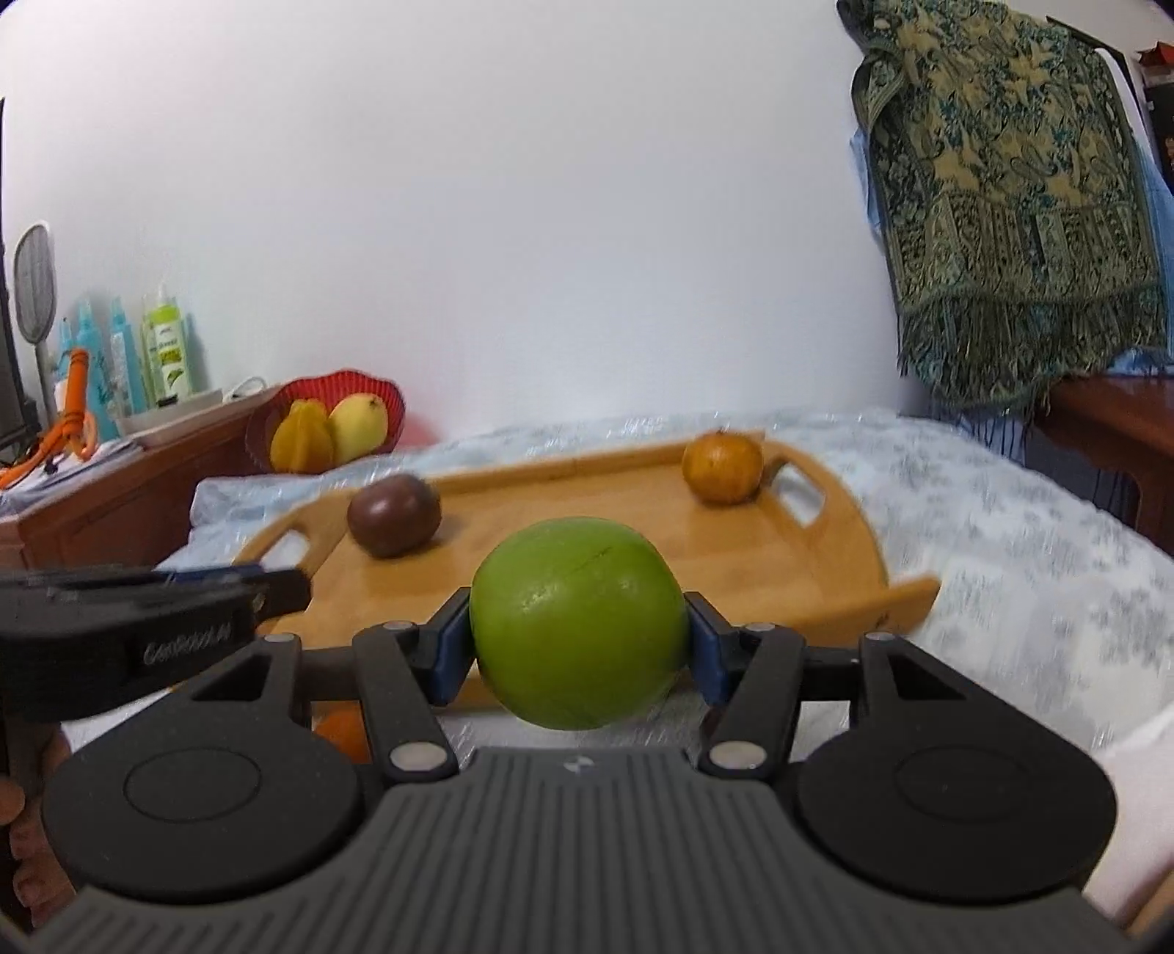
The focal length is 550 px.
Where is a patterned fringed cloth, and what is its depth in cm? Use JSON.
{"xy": [1025, 273], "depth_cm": 52.9}
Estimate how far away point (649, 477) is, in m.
0.420
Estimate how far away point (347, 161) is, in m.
0.676
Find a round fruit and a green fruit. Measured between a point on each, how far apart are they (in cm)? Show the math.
Round fruit: pixel (723, 465), depth: about 33.7 cm
Green fruit: pixel (577, 607), depth: about 10.7 cm
Offset across the image: about 9.5 cm
Depth offset = 33.7 - 10.7 = 23.0 cm
Distance = sqrt(offset across the image^2 + depth offset^2) = sqrt(9.5^2 + 23.0^2) = 24.9 cm
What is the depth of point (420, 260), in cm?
72.1
